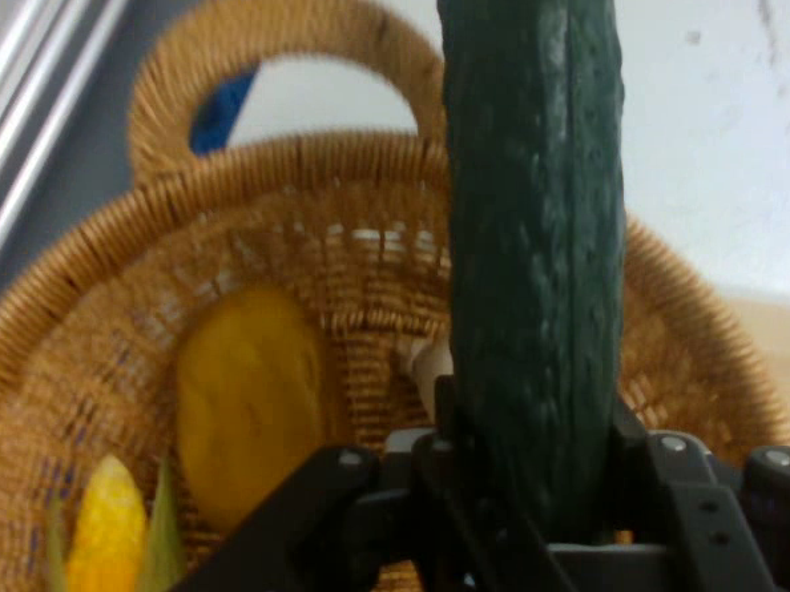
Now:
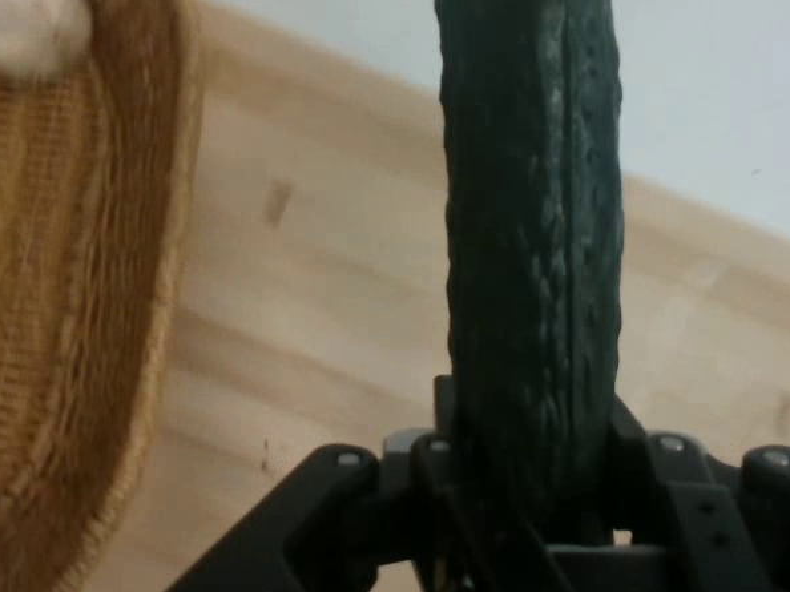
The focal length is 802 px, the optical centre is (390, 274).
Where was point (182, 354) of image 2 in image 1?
out of view
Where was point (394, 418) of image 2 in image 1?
out of view
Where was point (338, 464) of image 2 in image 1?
on the gripper
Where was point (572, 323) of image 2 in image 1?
moved
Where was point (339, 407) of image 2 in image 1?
out of view
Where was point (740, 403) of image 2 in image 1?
out of view
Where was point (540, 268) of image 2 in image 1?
moved
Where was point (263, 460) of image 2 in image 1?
out of view
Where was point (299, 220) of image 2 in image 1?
out of view
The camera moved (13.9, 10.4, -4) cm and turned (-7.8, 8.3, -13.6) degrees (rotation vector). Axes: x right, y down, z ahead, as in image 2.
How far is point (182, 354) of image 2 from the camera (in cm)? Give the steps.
In image 1: out of view, so can't triangulate
Depth by eye ≈ 34.6 cm
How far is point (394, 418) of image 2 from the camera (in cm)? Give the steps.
In image 1: out of view, so can't triangulate
Depth by eye ≈ 35.5 cm
